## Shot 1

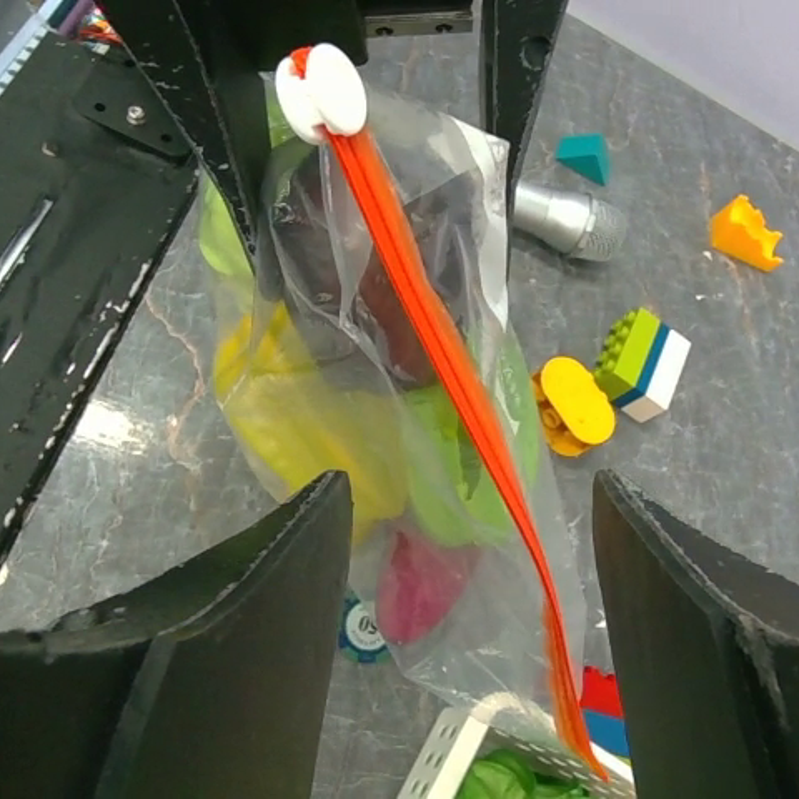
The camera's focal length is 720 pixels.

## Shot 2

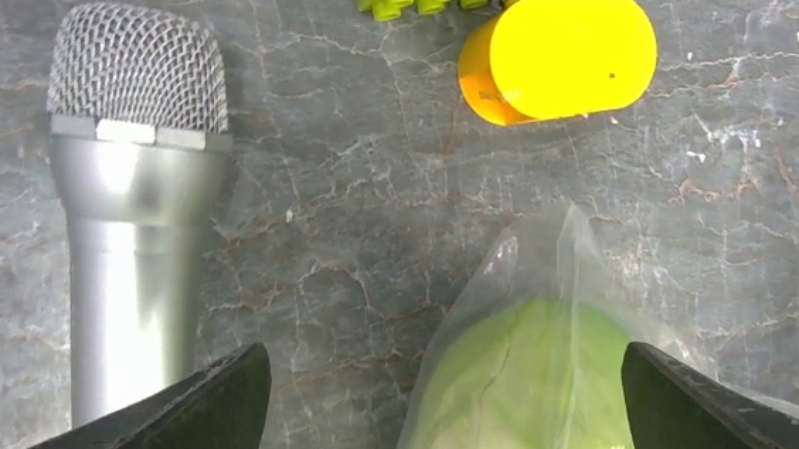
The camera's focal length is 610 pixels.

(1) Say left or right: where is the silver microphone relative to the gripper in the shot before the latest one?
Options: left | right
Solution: right
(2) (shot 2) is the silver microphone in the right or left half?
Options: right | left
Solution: left
